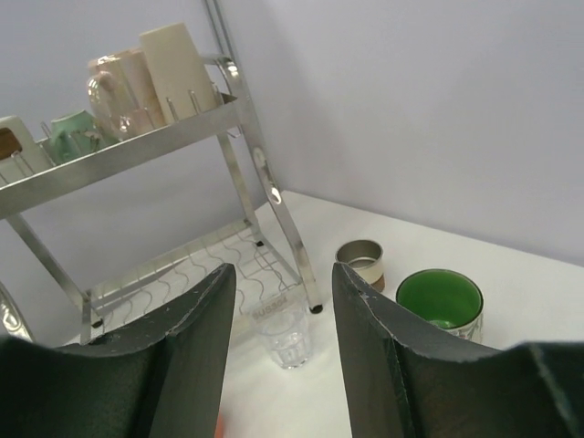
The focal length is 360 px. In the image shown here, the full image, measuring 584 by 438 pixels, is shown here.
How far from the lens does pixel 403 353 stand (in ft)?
0.203

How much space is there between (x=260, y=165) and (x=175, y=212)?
0.429m

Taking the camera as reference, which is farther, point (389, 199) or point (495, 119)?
point (389, 199)

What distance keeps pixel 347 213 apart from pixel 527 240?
37.0 centimetres

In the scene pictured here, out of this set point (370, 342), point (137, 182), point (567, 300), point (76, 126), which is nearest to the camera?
point (370, 342)

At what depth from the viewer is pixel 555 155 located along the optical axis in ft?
1.668

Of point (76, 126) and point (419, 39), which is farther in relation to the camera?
point (419, 39)

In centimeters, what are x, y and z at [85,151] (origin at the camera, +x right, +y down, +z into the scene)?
(-28.0, -9.6, 48.0)

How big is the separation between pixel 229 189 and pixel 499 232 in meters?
0.643

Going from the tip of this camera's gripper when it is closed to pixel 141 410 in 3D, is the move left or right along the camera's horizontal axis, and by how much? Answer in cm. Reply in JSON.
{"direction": "left", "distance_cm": 2.1}

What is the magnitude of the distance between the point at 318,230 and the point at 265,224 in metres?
0.147

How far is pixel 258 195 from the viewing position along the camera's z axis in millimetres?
1037

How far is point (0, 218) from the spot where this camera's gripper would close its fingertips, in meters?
0.387

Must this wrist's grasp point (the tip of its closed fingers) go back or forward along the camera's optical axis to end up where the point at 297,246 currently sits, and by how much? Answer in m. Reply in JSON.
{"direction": "forward", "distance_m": 0.404}

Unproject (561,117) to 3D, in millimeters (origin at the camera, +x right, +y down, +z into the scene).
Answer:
(366, -142, 479)

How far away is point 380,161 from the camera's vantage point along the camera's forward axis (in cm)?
73.5

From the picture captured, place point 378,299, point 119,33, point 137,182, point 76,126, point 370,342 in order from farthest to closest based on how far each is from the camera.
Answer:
point 137,182 → point 119,33 → point 76,126 → point 378,299 → point 370,342

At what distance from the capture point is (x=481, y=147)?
0.575 meters

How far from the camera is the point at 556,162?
51.3 cm

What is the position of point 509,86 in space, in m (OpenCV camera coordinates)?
(0.308, -0.192, 0.501)

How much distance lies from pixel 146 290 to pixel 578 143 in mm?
770

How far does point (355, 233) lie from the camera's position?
0.780 meters

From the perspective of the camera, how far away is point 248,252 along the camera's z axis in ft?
2.420

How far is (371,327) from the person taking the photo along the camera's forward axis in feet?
0.275

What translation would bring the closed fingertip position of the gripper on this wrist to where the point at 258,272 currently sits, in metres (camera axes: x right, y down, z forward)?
(-0.059, 0.075, 0.526)

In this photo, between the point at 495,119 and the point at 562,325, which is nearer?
the point at 562,325

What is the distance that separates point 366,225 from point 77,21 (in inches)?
27.29
